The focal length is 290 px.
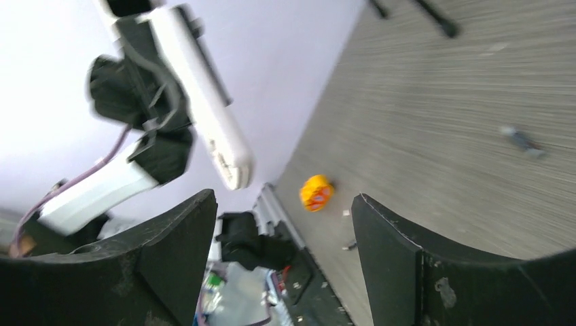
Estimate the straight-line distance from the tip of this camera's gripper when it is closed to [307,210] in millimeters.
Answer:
451

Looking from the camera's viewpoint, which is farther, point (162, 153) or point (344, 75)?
point (344, 75)

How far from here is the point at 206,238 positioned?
0.13 m

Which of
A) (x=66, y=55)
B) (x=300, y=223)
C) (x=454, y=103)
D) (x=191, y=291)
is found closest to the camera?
(x=191, y=291)

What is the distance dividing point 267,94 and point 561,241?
0.67 m

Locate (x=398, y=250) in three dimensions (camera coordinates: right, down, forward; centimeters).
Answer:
(3.2, 2.6, 8.7)

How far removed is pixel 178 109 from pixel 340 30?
0.68m

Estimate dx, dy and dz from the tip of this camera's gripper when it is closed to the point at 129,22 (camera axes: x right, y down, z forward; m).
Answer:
(-0.137, -0.141, 0.105)

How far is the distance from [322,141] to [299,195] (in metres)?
0.13

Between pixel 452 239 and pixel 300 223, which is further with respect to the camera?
pixel 300 223

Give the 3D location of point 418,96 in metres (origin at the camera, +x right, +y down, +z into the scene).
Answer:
(0.186, -0.097, 0.423)

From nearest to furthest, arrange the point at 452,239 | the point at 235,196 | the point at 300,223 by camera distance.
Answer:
the point at 452,239, the point at 300,223, the point at 235,196

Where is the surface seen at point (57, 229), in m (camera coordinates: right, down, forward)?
(-0.343, 0.096, 0.429)

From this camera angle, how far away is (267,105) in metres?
0.79

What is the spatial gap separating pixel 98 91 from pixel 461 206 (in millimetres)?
414

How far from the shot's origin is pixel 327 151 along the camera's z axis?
0.61 m

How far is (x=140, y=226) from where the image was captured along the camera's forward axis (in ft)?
0.31

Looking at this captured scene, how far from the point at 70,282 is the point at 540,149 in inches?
13.20

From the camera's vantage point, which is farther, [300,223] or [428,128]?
[300,223]

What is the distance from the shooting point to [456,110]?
0.35m

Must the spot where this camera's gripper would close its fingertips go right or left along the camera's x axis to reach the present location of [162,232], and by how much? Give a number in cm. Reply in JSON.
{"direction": "left", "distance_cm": 3.5}

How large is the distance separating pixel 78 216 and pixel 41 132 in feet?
1.24

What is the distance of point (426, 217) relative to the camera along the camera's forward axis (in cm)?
33.9

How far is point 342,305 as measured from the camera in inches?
16.07

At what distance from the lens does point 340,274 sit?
434 mm

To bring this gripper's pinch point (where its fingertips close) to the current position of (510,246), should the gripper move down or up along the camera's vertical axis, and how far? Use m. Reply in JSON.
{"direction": "down", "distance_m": 0.055}

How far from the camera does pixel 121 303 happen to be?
0.213 ft
